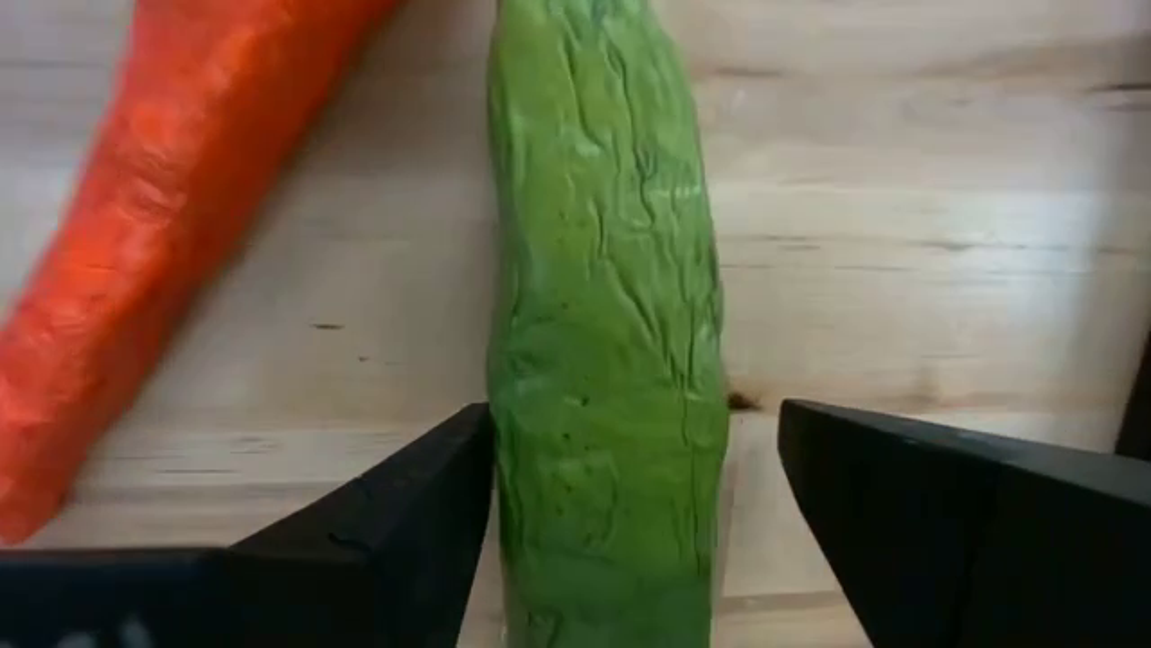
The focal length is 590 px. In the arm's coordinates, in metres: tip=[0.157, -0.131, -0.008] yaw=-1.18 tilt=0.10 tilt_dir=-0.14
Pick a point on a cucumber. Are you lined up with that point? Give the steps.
Cucumber: pixel (612, 324)
Spot straight below the gripper: (644, 426)
Offset right in the picture ≈ -0.007 m
Offset up in the picture ≈ 0.025 m
Picture right, in the arm's axes = (cos(yaw), sin(yaw)) = (cos(-1.18), sin(-1.18)) = (0.381, -0.925)
Picture up, in the arm's axes = (-sin(yaw), cos(yaw)) = (0.925, 0.381)
Move = offset right × picture right + offset up × picture up = -0.007 × (0.381, -0.925) + 0.025 × (0.925, 0.381) = (0.020, 0.016) m
New position = tip + move = (0.157, -0.131) + (0.020, 0.016) = (0.177, -0.115) m
Length of the move = √(0.020² + 0.016²) = 0.026 m
Lined up (within 0.02 m)? 0.026 ≥ 0.02, so no
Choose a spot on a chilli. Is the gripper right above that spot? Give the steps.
Chilli: pixel (162, 270)
Spot straight below the gripper: (644, 426)
Offset right in the picture ≈ -0.075 m
Offset up in the picture ≈ 0.032 m
Picture right, in the arm's axes = (cos(yaw), sin(yaw)) = (cos(-1.18), sin(-1.18)) = (0.381, -0.925)
Picture up, in the arm's axes = (-sin(yaw), cos(yaw)) = (0.925, 0.381)
Move = offset right × picture right + offset up × picture up = -0.075 × (0.381, -0.925) + 0.032 × (0.925, 0.381) = (0.001, 0.082) m
New position = tip + move = (0.157, -0.131) + (0.001, 0.082) = (0.158, -0.049) m
Length of the move = √(0.001² + 0.082²) = 0.082 m
Lined up (within 0.02 m)? 0.082 ≥ 0.02, so no
